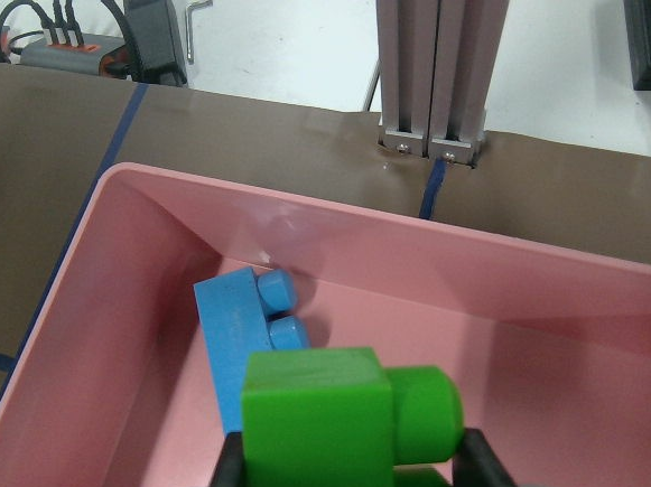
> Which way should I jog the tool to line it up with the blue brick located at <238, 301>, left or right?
left
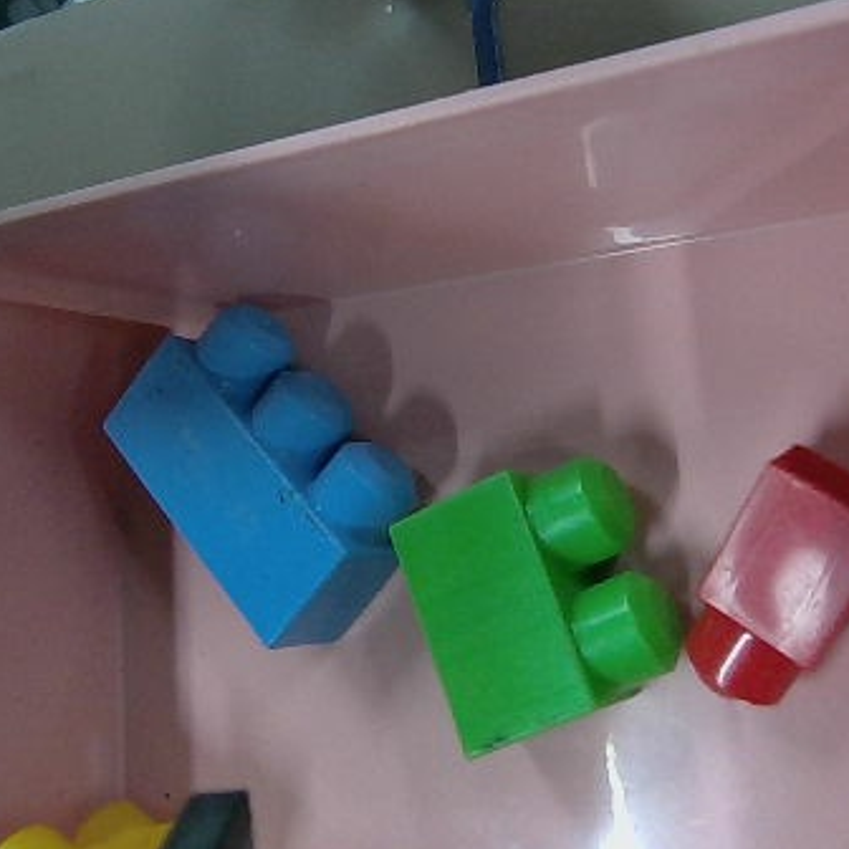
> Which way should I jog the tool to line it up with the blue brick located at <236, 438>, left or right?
left
